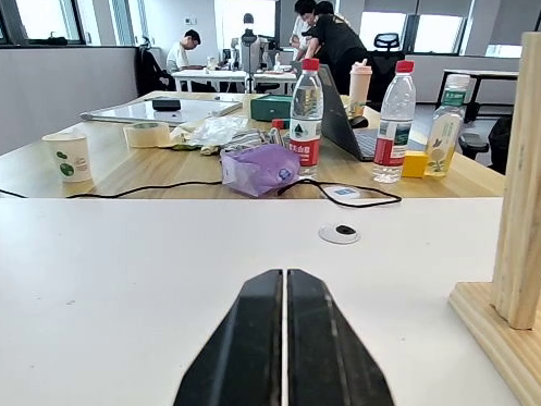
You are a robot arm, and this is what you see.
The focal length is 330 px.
In this image, the depth of the spot at (521, 277) is roughly 25 centimeters.
In this image, the depth of the spot at (212, 211) is roughly 47 centimeters.
In this image, the depth of the spot at (520, 179) is roughly 24 centimeters.
In this image, the depth of the spot at (57, 354) is roughly 25 centimeters.
